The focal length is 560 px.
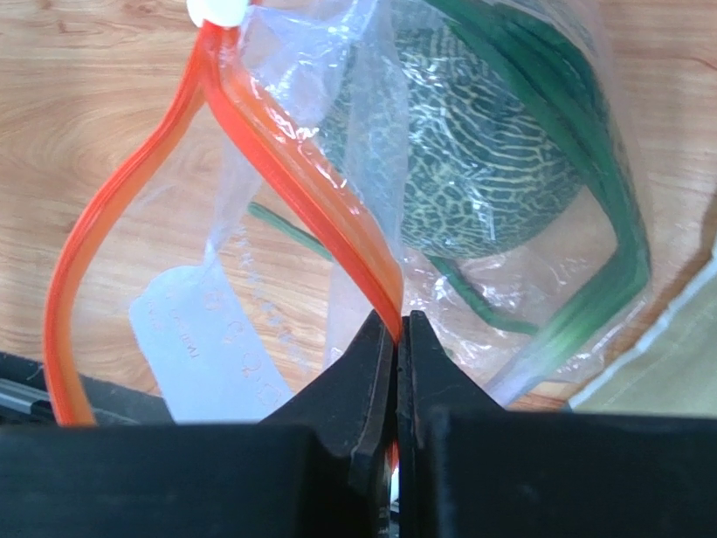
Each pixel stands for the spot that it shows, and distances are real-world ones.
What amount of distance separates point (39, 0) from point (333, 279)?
290 millimetres

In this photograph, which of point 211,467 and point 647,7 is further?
point 647,7

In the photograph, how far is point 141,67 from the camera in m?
0.379

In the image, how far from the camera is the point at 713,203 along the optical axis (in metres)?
0.261

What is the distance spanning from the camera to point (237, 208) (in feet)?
1.214

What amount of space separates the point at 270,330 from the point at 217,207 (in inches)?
3.48

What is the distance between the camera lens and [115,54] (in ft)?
1.265

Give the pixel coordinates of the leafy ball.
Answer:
(472, 155)

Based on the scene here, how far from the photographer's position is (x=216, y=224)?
1.241 feet

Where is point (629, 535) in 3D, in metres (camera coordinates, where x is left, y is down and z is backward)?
(-0.014, 0.014, -0.029)

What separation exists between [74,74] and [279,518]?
0.444m

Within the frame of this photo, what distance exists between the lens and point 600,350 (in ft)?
0.968

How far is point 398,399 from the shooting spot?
0.092 m

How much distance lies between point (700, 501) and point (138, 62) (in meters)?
0.415

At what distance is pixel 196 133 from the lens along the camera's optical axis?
0.372 meters

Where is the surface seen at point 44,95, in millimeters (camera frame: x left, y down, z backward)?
(227, -126, -418)

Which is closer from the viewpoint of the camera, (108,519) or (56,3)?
(108,519)

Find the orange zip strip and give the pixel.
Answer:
[112, 201]

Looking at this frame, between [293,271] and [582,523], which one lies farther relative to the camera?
[293,271]
